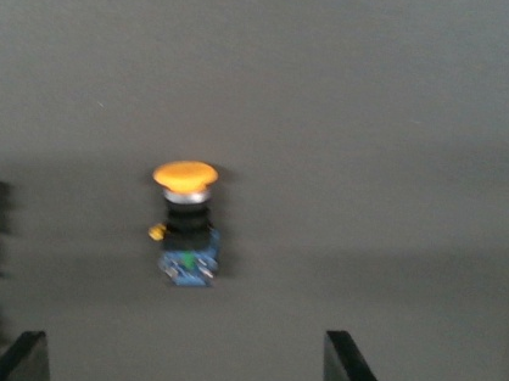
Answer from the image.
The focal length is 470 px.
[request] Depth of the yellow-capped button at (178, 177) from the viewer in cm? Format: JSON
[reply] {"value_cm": 30.0}
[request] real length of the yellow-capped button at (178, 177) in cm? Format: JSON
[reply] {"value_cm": 4.1}
